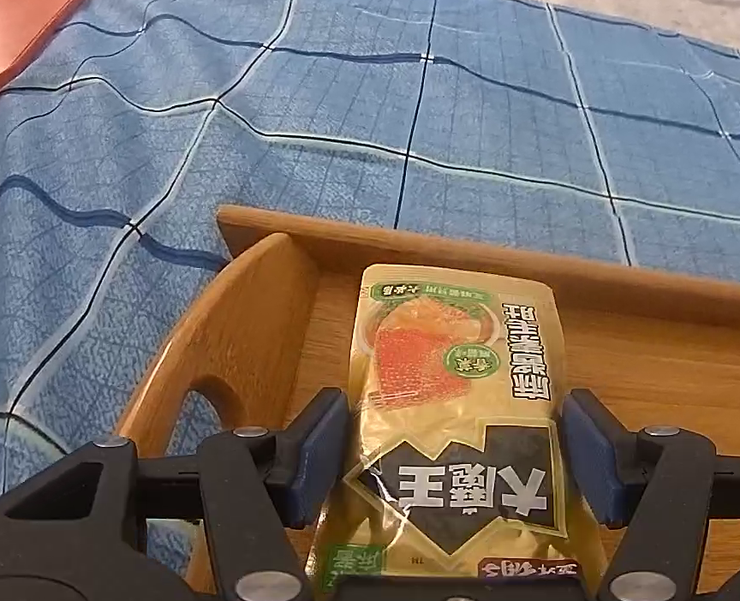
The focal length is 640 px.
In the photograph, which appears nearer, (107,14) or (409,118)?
(409,118)

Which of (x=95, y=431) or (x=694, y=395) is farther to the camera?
(x=694, y=395)

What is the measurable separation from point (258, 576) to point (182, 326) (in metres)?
0.121

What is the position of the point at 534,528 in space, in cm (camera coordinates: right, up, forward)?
(3.0, -4.4, 11.5)

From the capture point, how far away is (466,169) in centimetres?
31.7

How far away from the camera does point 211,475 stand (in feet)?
0.299

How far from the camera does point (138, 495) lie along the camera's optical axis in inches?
3.56

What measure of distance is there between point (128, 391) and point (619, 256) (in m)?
0.215

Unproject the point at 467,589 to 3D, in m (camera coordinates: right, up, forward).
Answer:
(0.009, -0.031, 0.063)

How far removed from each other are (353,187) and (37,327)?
156mm

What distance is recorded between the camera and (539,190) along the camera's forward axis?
31.0 centimetres

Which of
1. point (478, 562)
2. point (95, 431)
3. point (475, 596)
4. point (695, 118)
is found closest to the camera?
point (475, 596)

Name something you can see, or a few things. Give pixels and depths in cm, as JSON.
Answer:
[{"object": "wooden tray", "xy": [720, 312], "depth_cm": 23.1}, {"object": "yellow pouch", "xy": [454, 383], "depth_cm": 14.3}]

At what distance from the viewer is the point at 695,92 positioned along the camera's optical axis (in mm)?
424

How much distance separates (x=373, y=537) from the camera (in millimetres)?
117

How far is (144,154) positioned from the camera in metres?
0.290

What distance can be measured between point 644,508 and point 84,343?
0.188 metres

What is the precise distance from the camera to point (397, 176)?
306 mm
